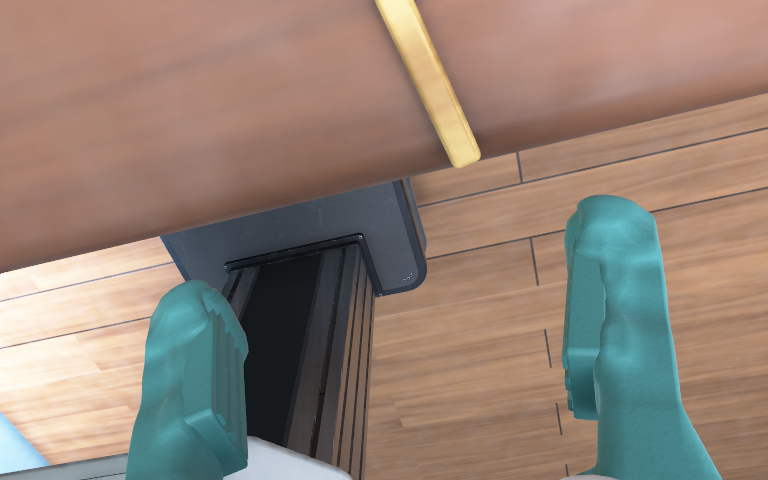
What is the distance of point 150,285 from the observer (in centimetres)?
125.2

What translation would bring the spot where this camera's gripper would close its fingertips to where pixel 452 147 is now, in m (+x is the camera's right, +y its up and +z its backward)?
(0.015, 0.032, -0.019)

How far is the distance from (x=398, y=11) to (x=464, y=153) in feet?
0.126

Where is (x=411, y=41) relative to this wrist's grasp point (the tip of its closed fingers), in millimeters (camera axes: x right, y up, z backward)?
(4, 54, -5)

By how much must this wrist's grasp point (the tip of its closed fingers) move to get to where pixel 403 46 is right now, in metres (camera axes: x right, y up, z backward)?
(0.002, 0.054, -0.006)

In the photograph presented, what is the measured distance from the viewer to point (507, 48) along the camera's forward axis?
0.133 meters

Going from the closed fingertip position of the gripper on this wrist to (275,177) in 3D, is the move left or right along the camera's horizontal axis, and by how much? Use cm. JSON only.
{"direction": "left", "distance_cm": 3.2}

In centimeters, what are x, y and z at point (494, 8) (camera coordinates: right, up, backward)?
(2.6, 5.4, -12.8)

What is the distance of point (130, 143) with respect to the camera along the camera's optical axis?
149mm

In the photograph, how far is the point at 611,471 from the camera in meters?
0.067

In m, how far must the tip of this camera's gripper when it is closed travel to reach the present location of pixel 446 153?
0.044

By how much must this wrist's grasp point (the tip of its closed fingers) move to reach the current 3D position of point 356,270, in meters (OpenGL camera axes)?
(-0.043, -0.037, -0.697)

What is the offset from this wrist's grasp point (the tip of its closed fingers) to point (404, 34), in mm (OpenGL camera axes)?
(2, 56, -4)

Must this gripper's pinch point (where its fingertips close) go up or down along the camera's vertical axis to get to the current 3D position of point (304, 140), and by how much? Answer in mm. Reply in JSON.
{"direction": "up", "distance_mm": 35}

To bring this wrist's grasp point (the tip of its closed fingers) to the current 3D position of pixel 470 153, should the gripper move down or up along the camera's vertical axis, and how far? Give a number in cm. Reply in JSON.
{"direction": "up", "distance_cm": 3.1}

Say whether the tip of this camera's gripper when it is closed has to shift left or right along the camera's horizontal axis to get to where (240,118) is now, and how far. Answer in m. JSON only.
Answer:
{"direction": "left", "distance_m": 0.040}

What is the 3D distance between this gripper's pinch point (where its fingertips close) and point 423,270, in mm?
791

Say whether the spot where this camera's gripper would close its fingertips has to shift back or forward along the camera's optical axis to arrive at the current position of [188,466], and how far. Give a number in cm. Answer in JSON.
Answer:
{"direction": "back", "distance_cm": 3.6}
